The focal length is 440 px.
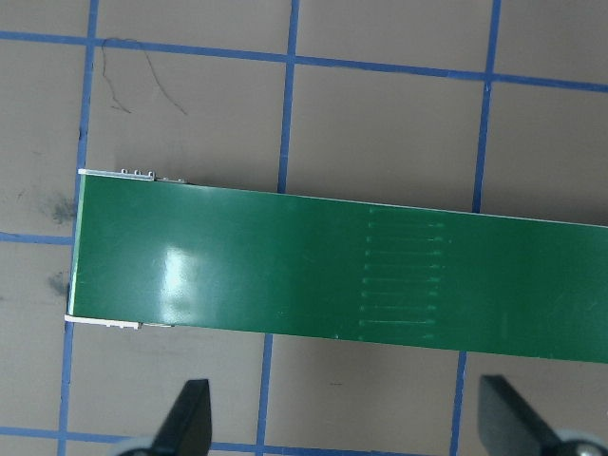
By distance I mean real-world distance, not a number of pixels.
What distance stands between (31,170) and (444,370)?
1.823 ft

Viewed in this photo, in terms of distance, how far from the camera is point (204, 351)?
53.3 centimetres

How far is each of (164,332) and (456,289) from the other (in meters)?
0.343

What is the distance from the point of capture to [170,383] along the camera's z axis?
1.746 ft

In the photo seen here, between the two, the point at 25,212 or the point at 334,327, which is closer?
the point at 334,327

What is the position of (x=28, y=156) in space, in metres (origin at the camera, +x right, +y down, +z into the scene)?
(-0.338, -0.083, 0.525)

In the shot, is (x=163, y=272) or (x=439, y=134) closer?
(x=163, y=272)

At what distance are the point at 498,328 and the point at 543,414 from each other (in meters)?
0.173

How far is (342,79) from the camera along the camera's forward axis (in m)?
0.534

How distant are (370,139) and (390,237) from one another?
0.452 feet

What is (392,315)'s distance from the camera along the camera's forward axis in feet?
1.527

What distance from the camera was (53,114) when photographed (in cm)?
52.5

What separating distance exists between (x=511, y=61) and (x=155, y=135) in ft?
1.458

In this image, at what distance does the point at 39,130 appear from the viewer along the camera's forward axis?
1.722ft

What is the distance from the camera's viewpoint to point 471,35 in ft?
1.764

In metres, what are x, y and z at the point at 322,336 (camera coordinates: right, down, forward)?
(0.014, 0.118, 0.464)

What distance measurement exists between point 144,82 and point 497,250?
17.67 inches

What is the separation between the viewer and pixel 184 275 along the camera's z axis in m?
0.461

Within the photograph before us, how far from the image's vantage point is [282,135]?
0.533 m

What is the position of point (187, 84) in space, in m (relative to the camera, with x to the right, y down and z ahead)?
(-0.147, -0.170, 0.529)

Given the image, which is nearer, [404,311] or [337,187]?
[404,311]
